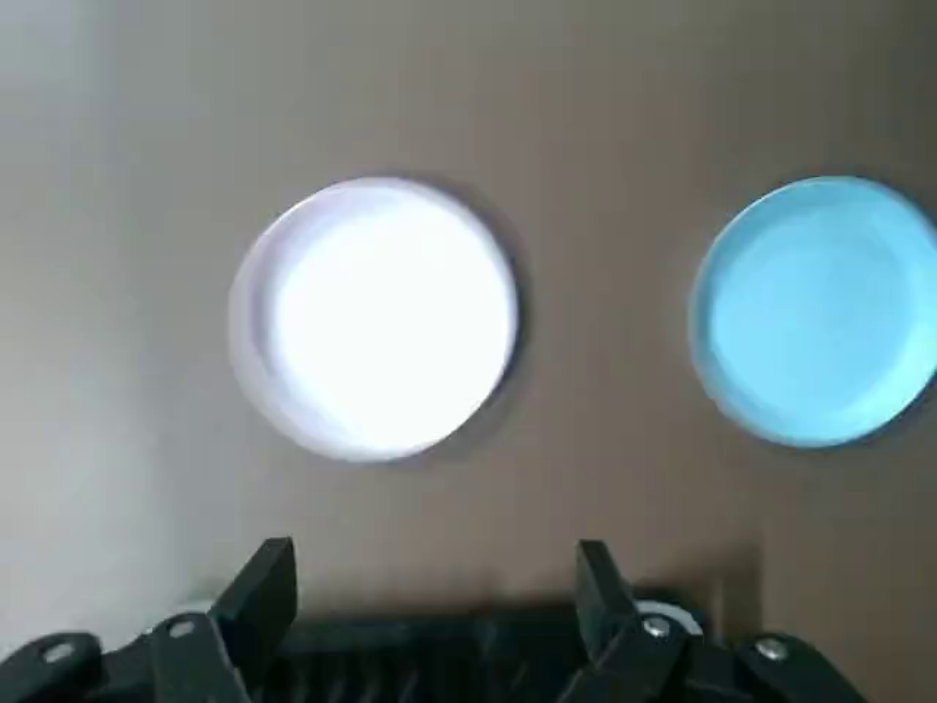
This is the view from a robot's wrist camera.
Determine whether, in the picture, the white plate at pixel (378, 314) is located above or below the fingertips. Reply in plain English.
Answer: In the picture, the white plate at pixel (378, 314) is above the fingertips.
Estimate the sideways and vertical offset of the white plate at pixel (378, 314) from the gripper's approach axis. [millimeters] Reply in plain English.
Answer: The sideways and vertical offset from the gripper's axis to the white plate at pixel (378, 314) is 58 millimeters to the left and 54 millimeters up.
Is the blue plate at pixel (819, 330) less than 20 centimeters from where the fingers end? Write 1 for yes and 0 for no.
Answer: 0
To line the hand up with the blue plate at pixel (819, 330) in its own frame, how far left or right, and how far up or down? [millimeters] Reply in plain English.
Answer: To center the blue plate at pixel (819, 330) on the tool axis, the gripper moves 264 millimeters to the right and 42 millimeters up.
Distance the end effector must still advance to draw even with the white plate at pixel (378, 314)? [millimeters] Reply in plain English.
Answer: The approach depth from the fingertips to the white plate at pixel (378, 314) is about 255 millimeters.
